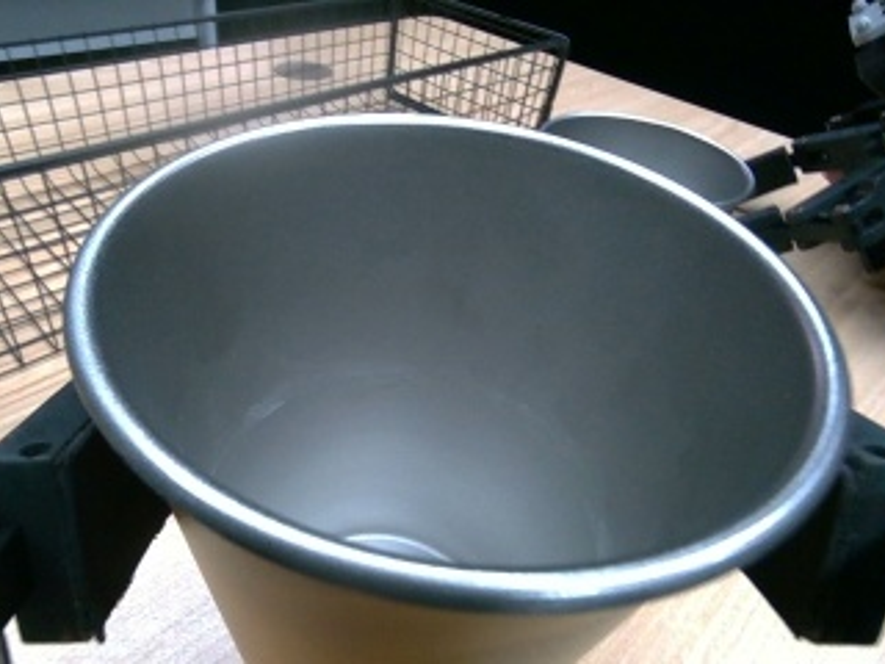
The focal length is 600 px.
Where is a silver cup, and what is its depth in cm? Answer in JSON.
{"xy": [463, 374], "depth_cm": 11.8}
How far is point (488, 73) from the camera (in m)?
0.543
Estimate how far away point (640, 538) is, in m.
0.080
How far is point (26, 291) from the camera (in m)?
0.264
